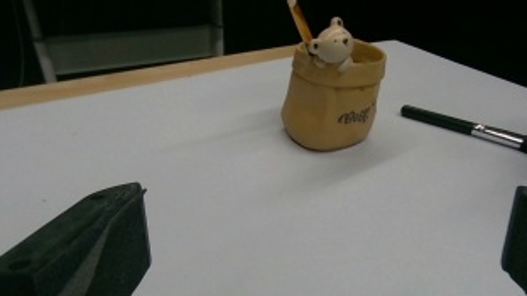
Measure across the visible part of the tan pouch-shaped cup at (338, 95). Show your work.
True size: about 7.5 cm
Edges: (289, 85), (375, 103)
Size in the image = sqrt((375 - 289)^2 + (103 - 85)^2) = 88 px
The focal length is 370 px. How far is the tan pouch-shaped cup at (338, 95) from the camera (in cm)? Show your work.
Depth = focal length * true size / size in the image = 370 * 7.5 / 88 = 31.5 cm
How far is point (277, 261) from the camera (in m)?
0.219
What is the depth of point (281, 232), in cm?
23.9
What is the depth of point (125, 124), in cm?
33.2
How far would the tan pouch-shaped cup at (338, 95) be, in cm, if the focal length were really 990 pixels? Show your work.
Depth = focal length * true size / size in the image = 990 * 7.5 / 88 = 84.4 cm
